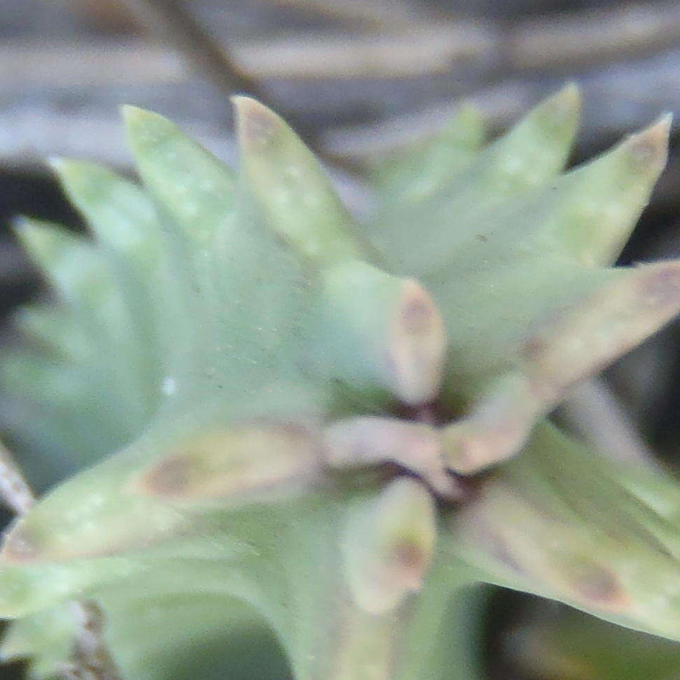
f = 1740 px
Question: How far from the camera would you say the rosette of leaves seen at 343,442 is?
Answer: 4.2 cm

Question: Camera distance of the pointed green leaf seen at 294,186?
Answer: 4.5 cm

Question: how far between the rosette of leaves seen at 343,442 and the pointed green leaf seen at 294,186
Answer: 0.7 cm

